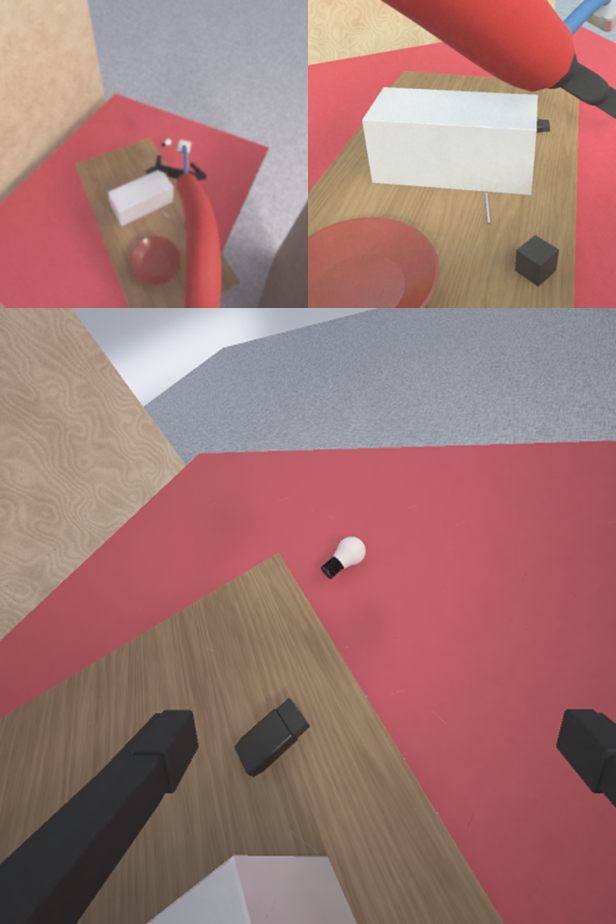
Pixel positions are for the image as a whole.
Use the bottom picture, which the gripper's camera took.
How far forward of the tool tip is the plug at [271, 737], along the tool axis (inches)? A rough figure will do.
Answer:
About 3 in, forward only.
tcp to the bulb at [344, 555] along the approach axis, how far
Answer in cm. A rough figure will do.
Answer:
That'd be 18 cm.
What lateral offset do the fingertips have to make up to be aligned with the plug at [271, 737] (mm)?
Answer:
Roughly 52 mm to the left for the plug at [271, 737].
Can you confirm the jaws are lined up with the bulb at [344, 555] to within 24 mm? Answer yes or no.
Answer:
Yes
